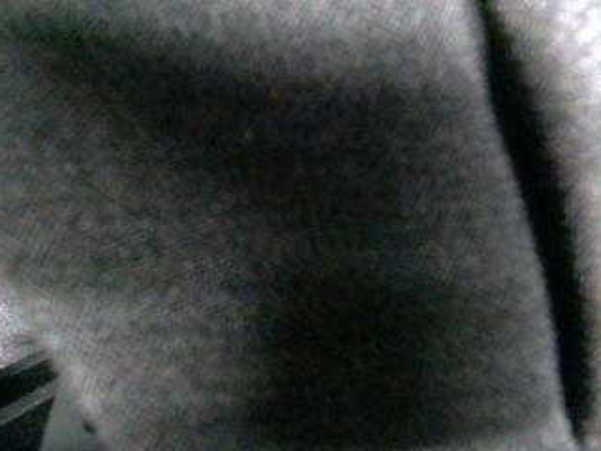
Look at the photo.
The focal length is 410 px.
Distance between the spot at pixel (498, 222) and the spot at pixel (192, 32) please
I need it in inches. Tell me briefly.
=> roughly 1.7 inches
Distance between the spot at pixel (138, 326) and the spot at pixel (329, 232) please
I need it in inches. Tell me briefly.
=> roughly 1.1 inches
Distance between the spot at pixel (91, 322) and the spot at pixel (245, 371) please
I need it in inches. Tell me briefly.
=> roughly 0.8 inches
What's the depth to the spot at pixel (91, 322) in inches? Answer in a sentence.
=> The spot at pixel (91, 322) sits about 2.1 inches away.
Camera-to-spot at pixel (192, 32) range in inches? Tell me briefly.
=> 1.8 inches from the camera.
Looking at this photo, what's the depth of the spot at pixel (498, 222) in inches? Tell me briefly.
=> 2.0 inches, roughly.
